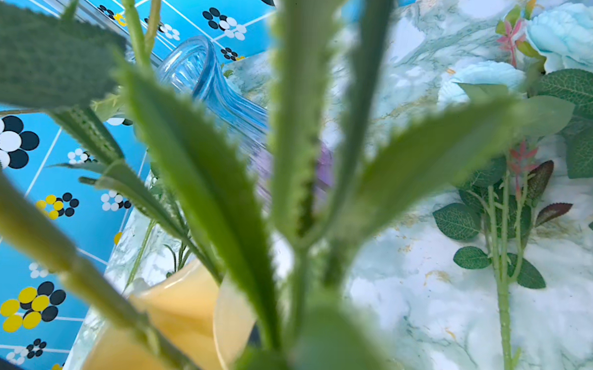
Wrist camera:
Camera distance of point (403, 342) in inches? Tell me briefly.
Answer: Point (403, 342) lies at roughly 12.0 in from the camera.
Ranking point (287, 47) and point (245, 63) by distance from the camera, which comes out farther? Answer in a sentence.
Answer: When point (287, 47) and point (245, 63) are compared by camera distance, the farther is point (245, 63).
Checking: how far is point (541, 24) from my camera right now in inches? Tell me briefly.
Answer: The depth at point (541, 24) is 10.8 in.
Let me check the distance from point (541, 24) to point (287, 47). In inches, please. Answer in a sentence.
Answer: The real-world distance between point (541, 24) and point (287, 47) is approximately 12.3 in.
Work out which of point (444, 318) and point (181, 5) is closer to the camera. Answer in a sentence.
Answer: Checking point (444, 318) against point (181, 5), the one with less depth is point (444, 318).
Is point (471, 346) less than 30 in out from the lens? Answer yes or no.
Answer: yes
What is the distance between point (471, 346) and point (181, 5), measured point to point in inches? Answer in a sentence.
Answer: The vector from point (471, 346) to point (181, 5) has a length of 24.5 in.
